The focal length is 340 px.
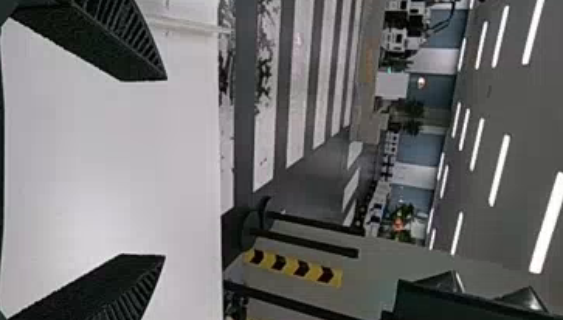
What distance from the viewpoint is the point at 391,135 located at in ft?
48.075

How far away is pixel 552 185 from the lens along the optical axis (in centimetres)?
362.2

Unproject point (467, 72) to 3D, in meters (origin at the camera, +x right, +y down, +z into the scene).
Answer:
(6.053, -2.855, 10.870)

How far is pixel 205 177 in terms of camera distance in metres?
0.656

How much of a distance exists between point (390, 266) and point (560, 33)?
3.818m

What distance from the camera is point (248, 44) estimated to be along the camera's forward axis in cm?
230.0

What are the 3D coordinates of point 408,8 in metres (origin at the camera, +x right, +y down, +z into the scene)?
(3.087, -3.676, 8.167)

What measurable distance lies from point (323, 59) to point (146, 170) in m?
3.848

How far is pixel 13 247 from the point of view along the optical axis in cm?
34.5

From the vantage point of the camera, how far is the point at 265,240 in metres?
2.872

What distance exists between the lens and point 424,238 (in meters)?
12.665

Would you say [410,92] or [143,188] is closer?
[143,188]

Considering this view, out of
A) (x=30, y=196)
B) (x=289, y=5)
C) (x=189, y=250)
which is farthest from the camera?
(x=289, y=5)

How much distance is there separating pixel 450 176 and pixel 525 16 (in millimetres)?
5808

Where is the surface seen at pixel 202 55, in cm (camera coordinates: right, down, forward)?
(-13.8, -18.4, 59.4)

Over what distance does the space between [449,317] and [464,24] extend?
566.85 inches

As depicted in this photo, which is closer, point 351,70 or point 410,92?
point 351,70

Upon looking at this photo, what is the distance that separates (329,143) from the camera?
508.0cm

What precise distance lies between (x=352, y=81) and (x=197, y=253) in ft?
18.879

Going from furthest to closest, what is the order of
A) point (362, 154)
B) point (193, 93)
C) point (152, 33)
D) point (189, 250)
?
point (362, 154) > point (189, 250) > point (193, 93) > point (152, 33)

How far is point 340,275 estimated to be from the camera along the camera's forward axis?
8.006ft

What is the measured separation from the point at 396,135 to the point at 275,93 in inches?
502.99
